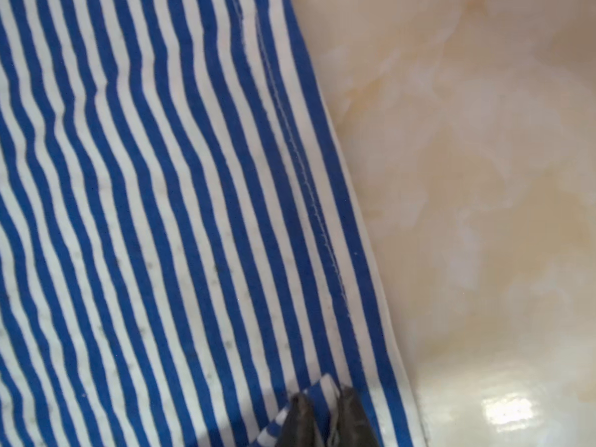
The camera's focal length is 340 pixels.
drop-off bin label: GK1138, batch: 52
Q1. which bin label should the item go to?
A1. GK1138

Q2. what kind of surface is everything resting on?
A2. Glossy, cream marble-look surface

Q3. Forward gap along the approach axis between gripper tips and the striped cloth located at column 92, row 192 (mm)? Roughly is fine. Tell me briefly.
A3. Roughly 46 mm.

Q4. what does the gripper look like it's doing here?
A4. Pinching fabric, maybe to fold or move it

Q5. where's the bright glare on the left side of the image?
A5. It's at the lower right, not the left

